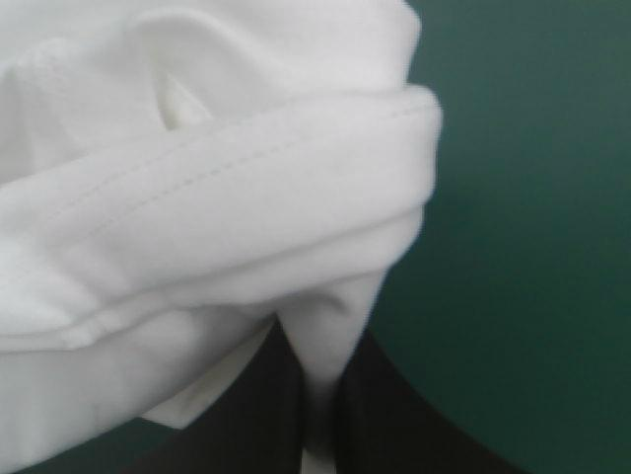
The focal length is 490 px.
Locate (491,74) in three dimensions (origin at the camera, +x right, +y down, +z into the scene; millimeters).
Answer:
(53, -42, 147)

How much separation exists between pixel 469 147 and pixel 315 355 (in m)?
0.09

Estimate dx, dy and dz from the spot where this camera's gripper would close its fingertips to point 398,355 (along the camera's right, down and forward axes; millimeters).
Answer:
(29, 18, 52)

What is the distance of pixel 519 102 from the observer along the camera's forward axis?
0.489ft

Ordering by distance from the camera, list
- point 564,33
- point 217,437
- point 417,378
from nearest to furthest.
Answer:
point 217,437, point 564,33, point 417,378

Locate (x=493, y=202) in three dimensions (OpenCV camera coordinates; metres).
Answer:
(0.058, -0.004, 0.157)

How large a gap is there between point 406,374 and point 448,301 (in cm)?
3.1

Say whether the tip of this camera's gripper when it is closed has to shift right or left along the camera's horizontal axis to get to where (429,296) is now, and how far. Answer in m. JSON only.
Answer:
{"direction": "right", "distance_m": 0.038}

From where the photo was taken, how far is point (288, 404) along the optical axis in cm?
7.8

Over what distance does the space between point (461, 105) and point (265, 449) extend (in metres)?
0.12

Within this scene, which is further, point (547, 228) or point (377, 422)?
point (547, 228)

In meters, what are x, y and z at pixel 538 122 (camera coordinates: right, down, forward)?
(0.069, -0.028, 0.150)

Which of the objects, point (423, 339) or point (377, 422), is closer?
point (377, 422)

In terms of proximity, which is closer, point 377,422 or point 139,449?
point 377,422

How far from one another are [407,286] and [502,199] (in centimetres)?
4.2

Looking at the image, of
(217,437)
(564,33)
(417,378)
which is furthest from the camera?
(417,378)

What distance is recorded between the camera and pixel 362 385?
83 millimetres

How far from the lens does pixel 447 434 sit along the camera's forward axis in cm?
6.9

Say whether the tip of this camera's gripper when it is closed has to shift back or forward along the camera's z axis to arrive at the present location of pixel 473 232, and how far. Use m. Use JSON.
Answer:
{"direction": "forward", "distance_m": 0.038}

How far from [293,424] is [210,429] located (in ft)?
0.04

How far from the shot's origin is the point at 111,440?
0.19 metres

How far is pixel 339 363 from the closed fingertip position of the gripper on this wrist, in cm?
3.1

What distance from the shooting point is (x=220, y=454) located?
6.2cm

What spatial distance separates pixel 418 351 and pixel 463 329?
0.02 m

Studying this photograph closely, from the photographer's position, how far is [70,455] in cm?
19.2

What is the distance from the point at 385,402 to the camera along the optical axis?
3.08 inches

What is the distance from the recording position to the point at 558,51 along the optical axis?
0.14m
